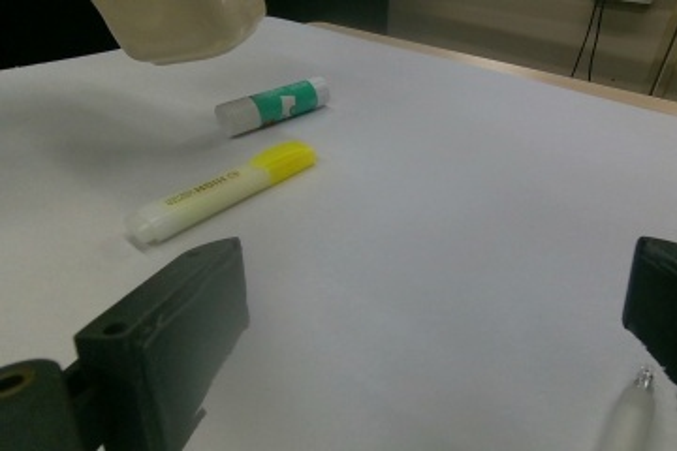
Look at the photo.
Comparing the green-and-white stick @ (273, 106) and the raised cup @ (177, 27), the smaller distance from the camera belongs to the raised cup.
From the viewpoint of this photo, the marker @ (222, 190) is 9.5 inches away.
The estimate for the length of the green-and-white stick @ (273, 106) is 3.8 inches.
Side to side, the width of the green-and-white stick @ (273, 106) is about 1.0 inches.
